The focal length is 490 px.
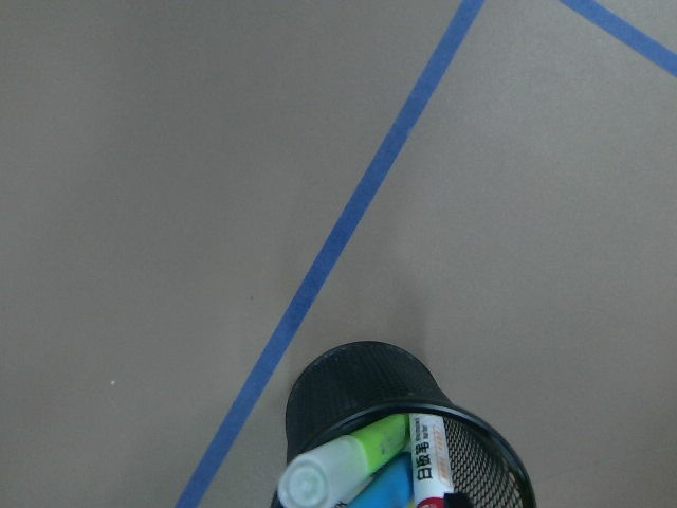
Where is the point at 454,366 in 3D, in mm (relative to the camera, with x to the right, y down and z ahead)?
(61, 60, 257)

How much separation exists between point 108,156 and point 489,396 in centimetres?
22.8

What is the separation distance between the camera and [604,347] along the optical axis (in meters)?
0.26

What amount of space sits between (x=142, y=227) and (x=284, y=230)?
2.70 inches

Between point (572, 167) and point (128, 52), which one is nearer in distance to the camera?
point (128, 52)

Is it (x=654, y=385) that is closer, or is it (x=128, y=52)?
(x=128, y=52)

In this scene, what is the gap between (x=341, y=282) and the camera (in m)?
0.25

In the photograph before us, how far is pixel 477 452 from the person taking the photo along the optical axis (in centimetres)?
17.2

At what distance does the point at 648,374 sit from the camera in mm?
267

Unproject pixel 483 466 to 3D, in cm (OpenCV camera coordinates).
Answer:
(5.1, 7.5, 17.2)

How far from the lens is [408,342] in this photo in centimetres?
25.4

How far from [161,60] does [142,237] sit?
0.280 ft

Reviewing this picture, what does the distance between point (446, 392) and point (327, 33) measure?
19.3 cm

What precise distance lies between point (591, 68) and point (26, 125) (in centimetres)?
28.3

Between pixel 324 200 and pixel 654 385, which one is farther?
pixel 654 385

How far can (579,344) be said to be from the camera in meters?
0.26

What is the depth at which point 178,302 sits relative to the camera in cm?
24.1

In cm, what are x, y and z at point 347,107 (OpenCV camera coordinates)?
(0.4, -7.2, 24.3)

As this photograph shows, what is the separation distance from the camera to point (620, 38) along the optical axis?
10.00 inches

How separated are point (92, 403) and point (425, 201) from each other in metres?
0.20

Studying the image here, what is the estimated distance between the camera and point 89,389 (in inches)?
9.45
